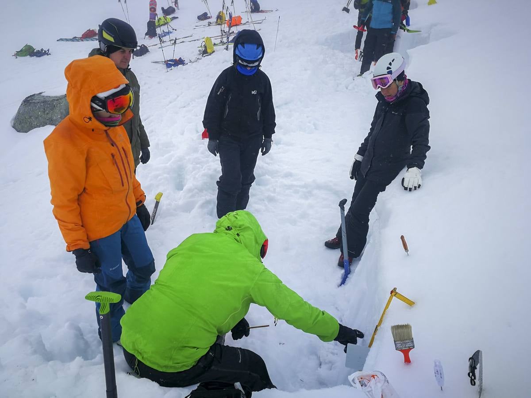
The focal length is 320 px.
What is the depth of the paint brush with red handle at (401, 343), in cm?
174.7
